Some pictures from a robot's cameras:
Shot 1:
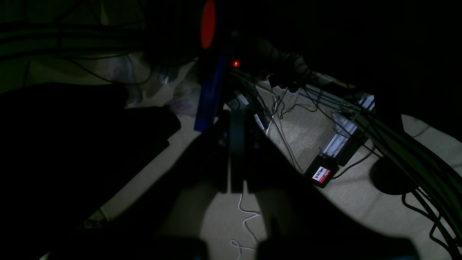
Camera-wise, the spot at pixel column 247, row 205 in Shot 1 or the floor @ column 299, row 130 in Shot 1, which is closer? floor @ column 299, row 130 in Shot 1
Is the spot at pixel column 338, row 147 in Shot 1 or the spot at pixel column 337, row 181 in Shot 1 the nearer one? spot at pixel column 338, row 147 in Shot 1
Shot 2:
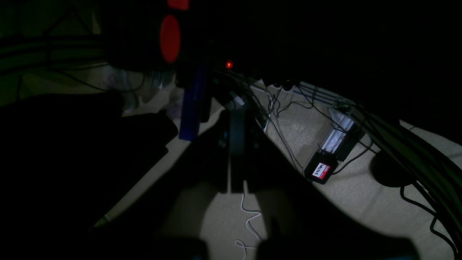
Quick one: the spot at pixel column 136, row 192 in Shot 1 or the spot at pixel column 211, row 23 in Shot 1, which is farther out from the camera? spot at pixel column 136, row 192 in Shot 1
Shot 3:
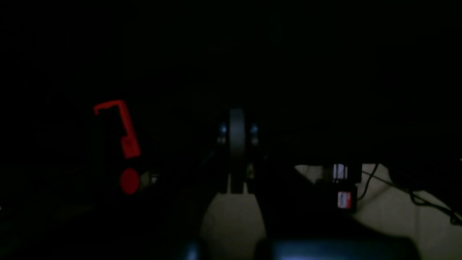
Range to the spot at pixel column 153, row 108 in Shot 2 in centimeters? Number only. 100.8
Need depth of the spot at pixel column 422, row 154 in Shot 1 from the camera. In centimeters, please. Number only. 44.0
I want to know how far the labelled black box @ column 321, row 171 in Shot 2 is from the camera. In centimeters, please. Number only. 90.3
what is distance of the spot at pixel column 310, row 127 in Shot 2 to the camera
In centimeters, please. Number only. 89.9
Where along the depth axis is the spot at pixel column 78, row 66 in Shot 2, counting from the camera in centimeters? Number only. 47.4
